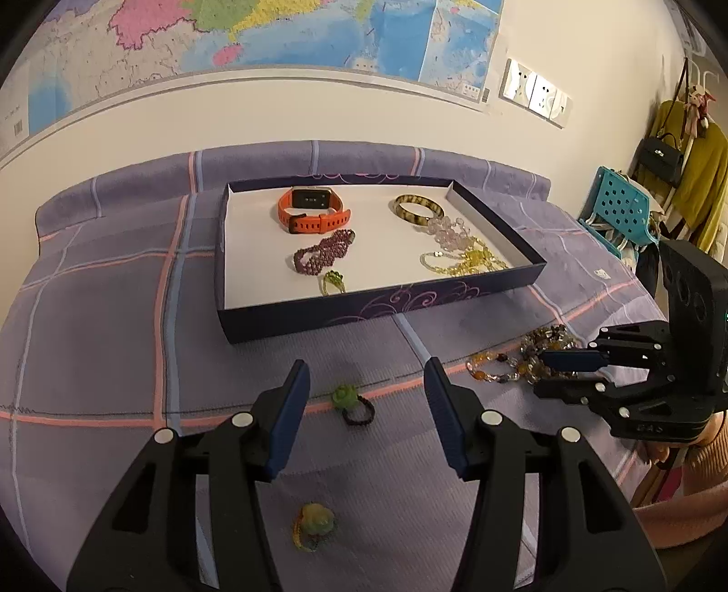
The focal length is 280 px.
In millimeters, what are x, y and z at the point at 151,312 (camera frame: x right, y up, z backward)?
(-155, -13, -158)

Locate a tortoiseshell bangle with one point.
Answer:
(419, 207)

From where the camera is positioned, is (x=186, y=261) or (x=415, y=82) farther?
(x=415, y=82)

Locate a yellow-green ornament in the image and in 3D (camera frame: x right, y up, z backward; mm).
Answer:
(314, 524), at (-23, -102, -92)

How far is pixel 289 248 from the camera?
23.4 centimetres

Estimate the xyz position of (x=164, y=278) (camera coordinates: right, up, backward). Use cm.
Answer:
(-16.0, 1.3, -18.1)

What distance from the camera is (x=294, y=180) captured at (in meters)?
0.283

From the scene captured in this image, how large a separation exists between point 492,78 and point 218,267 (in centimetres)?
51.8

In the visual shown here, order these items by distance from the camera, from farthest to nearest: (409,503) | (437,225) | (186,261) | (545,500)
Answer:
(437,225) → (186,261) → (409,503) → (545,500)

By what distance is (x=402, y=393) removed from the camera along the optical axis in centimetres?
15.9

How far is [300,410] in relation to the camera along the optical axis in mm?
96

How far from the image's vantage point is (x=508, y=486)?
4.8 centimetres

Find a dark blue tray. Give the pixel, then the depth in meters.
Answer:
(364, 314), 0.188 meters

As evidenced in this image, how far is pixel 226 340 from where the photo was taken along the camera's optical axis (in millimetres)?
161

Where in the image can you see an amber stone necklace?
(514, 360)

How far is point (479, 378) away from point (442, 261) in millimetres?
124

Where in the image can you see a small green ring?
(333, 283)

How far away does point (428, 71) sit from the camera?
31.9cm

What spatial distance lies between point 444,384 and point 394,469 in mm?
66

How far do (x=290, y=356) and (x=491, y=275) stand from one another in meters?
0.166

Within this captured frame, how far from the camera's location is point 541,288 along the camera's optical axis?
0.870ft

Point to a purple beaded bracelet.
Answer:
(323, 251)

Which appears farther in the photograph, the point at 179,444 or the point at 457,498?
the point at 457,498
